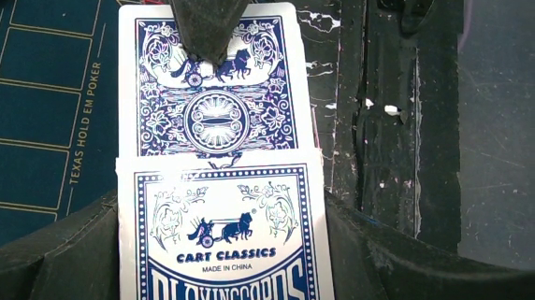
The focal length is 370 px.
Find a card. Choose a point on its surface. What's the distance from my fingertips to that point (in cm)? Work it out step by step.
Where the fingertips would meet: at (224, 191), depth ~ 14.9 cm
Card: at (180, 106), depth ~ 11.9 cm
Forward = object depth - fingertip depth = 11.9 - 14.9 = -3.0 cm
Right of the fingertips ~ -1.4 cm
Down from the fingertips ~ -3.1 cm
Distance = sqrt(forward**2 + right**2 + down**2) = sqrt((-3.0)**2 + (-1.4)**2 + (-3.1)**2) = 4.5 cm
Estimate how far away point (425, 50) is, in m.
0.451
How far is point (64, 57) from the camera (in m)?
0.392
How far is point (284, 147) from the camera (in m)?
0.118
